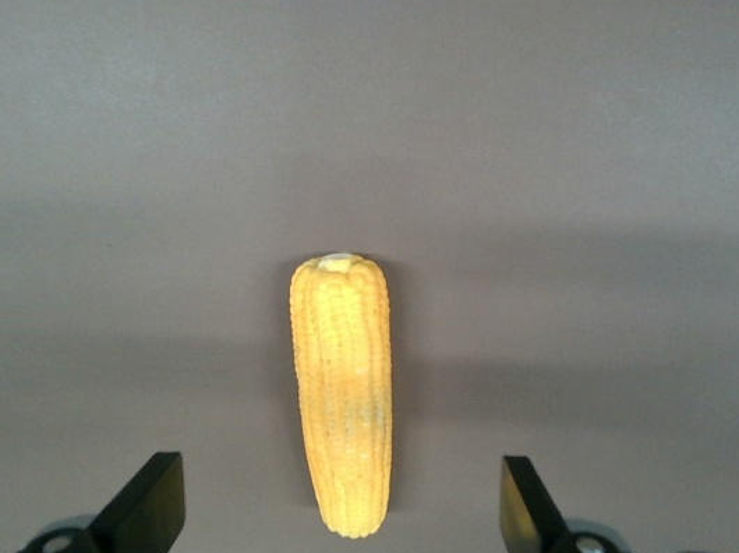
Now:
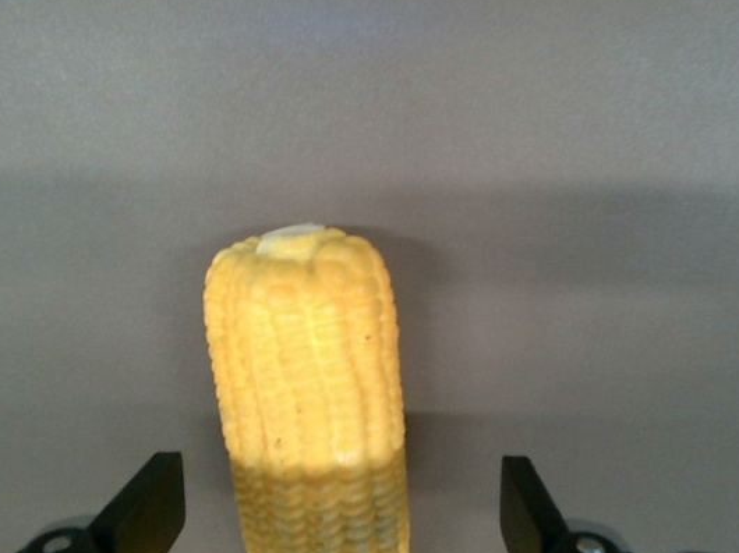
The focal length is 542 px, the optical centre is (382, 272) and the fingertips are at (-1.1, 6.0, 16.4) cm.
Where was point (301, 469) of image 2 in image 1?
[338, 376]
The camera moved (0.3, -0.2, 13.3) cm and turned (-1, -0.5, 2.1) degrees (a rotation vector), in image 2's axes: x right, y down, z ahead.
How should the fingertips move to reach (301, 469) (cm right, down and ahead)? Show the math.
Match in image 1: (338, 376)
Lens distortion: small
With the camera's turn undone = (338, 376) rotated by (1, 0.5, -2.1) degrees = (347, 368)
Parallax in y = 368 - 469 = -101 px
Pixels from centre = 368 - 272 = 96 px
Depth = (focal length * move down - pixels from centre * move ahead) / parallax = (542 * (-0.2) - 96 * 13.3) / (-101) = (-108.4 - 1276.8) / (-101) = -1385.2 / (-101) = 13.7 cm
Right of the camera = (x - centre x) * depth / focal length = (301 - 382) * 13.7 / 542 = -2.0 cm
Down from the camera = (y - centre y) * depth / focal length = (469 - 272) * 13.7 / 542 = 5.0 cm
From the fingertips = (right, down, depth) - fingertips = (-2.0, 5.0, 13.7) - (-1.1, 6.0, 16.4) = (-0.9, -1.0, -2.7) cm
Between the fingers? maybe
